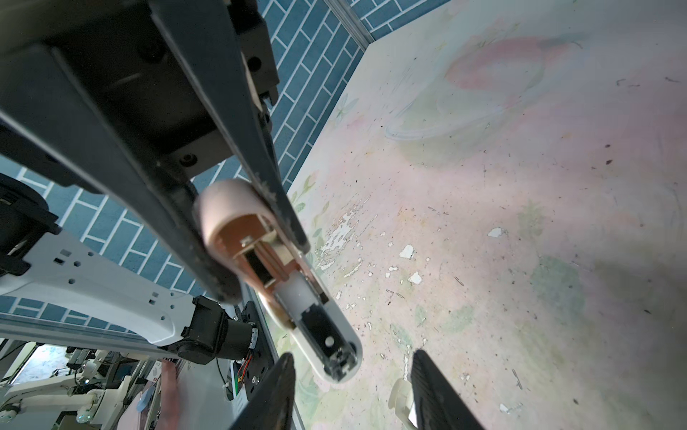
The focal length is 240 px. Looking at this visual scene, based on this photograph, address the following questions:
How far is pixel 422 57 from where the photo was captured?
47.2cm

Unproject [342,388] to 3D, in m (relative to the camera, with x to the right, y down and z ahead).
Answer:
(-0.009, 0.184, 0.292)

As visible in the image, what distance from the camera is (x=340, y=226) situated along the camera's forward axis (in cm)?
43.3

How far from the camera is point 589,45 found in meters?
0.250

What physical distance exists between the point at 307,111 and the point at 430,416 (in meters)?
0.762

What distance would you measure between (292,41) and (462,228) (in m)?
0.671

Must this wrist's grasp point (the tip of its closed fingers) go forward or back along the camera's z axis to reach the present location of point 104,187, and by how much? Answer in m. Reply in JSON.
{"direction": "back", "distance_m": 0.043}

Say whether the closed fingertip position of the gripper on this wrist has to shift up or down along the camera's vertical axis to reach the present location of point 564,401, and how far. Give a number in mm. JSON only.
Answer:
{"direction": "down", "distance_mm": 60}

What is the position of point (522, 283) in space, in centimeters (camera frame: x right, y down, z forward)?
(14.7, 4.7, 20.6)

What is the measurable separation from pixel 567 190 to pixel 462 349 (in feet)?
0.528

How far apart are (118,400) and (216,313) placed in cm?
102.2

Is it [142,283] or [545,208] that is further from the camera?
[142,283]

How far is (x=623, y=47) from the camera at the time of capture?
22.7 centimetres

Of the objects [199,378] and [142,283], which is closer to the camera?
[142,283]

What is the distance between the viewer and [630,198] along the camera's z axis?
180 mm

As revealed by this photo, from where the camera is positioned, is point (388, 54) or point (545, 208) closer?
point (545, 208)

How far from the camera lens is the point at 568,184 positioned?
0.212m

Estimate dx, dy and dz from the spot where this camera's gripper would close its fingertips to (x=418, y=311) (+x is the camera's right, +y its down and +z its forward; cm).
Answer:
(7.6, 3.7, 16.9)

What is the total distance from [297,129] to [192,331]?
55.6 cm

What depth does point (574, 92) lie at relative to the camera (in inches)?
9.50

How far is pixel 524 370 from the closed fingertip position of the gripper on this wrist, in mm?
169

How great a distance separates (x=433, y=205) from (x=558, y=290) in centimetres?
14.9

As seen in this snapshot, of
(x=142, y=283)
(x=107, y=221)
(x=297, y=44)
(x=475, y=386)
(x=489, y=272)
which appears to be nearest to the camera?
(x=475, y=386)

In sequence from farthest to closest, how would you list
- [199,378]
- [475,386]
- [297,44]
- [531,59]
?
[297,44], [199,378], [531,59], [475,386]

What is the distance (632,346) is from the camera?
0.496 ft

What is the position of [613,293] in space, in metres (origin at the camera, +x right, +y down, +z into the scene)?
(0.183, 0.044, 0.167)

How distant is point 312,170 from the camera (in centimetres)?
62.8
